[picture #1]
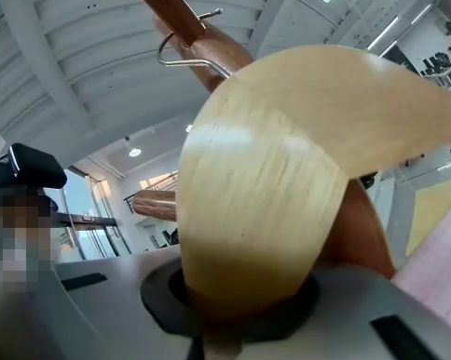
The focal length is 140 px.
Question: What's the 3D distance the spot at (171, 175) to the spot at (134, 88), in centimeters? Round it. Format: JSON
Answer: {"value_cm": 516}

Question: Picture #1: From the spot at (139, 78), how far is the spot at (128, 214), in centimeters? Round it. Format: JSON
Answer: {"value_cm": 549}

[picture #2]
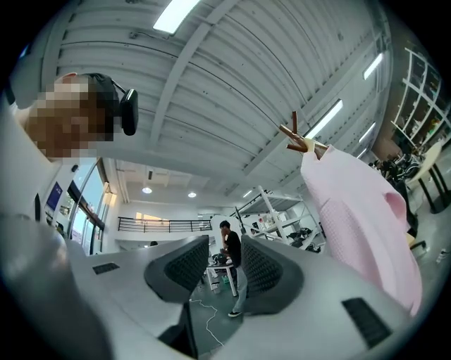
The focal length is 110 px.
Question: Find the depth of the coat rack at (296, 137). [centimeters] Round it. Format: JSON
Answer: {"value_cm": 35}

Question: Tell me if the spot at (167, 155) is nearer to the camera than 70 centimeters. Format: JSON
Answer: {"value": false}

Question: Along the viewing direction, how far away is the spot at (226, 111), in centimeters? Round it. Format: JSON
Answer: {"value_cm": 131}

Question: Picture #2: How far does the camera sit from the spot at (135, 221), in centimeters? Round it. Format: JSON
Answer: {"value_cm": 423}

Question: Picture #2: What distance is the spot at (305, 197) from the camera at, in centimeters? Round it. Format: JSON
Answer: {"value_cm": 415}

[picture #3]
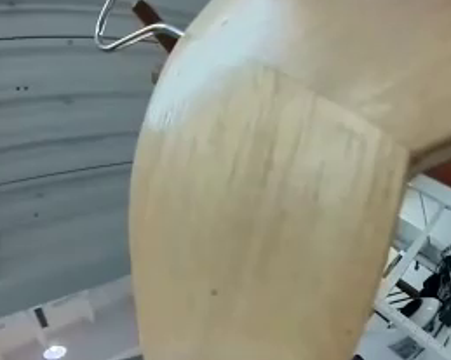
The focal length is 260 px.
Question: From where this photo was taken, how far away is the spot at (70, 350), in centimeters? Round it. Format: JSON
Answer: {"value_cm": 404}

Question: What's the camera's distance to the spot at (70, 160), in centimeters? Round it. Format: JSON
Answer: {"value_cm": 133}

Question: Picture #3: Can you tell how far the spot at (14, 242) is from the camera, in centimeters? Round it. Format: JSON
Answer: {"value_cm": 126}

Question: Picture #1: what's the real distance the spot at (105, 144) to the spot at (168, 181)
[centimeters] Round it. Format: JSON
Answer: {"value_cm": 494}

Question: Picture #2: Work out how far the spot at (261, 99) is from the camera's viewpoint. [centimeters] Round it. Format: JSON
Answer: {"value_cm": 125}

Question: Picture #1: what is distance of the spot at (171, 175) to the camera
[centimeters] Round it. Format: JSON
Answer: {"value_cm": 598}

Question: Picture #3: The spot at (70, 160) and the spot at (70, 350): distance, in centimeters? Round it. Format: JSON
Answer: {"value_cm": 489}

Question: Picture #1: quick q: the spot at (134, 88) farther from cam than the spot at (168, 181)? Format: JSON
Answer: {"value": false}

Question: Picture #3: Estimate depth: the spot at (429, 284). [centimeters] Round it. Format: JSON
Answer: {"value_cm": 147}

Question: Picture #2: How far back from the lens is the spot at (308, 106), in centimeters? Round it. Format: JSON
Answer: {"value_cm": 132}

